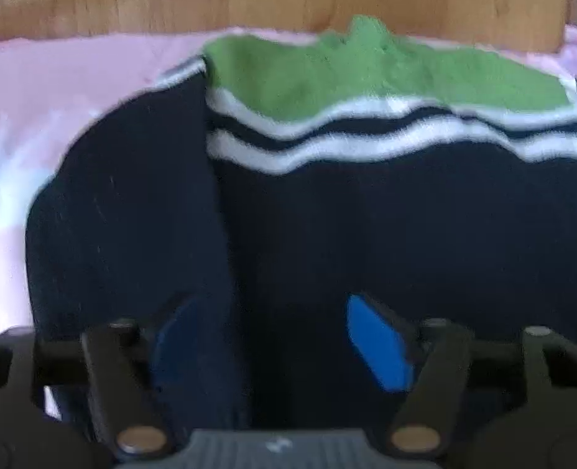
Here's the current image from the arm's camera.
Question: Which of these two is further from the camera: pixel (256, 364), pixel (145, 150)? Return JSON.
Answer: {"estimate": "pixel (145, 150)"}

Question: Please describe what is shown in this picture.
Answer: A dark garment with white stripes and a green section lies spread on a pale pink surface with a wooden edge behind it, while parts of a black gripper with blue pieces appear in the foreground.

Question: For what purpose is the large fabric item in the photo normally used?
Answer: It is normally worn as clothing.

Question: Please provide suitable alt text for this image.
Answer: A robotic gripper positioned over a dark, green and white garment laid out flat.

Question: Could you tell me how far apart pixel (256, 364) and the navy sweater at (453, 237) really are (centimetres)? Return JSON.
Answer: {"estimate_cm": 12.7}

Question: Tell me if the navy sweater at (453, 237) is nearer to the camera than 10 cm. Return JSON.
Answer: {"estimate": false}

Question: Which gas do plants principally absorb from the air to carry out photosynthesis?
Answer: Plants principally absorb carbon dioxide.

